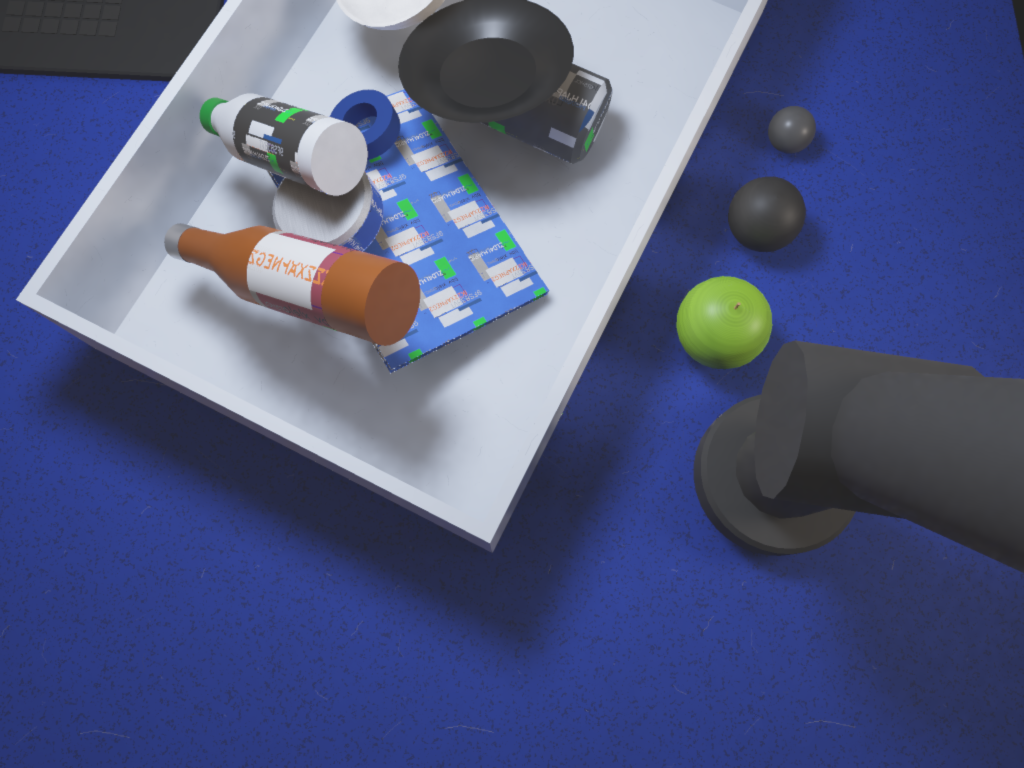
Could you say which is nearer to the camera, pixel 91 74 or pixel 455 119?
pixel 455 119

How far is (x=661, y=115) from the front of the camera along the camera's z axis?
78.8cm

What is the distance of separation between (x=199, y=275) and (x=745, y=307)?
0.484 meters

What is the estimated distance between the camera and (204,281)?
29.11 inches

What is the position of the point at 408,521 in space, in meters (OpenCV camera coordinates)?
(-0.088, 0.117, 0.688)

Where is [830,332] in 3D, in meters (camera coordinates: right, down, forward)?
(0.289, -0.047, 0.735)

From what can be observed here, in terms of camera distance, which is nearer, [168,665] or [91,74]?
[168,665]

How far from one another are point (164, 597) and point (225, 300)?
10.31 inches

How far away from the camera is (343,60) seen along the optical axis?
801 millimetres

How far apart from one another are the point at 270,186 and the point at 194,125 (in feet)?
0.292

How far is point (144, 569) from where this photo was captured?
0.676m

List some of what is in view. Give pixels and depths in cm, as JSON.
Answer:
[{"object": "ball", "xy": [766, 214], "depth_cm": 69.6}, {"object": "bottle", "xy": [289, 141], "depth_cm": 59.2}]

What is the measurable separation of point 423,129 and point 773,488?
45.8cm

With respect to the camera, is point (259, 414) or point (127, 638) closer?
point (259, 414)

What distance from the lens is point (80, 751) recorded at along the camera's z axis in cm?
63.9

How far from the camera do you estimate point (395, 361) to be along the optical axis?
2.179ft

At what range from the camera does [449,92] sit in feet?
2.250

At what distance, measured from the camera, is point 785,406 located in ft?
1.658
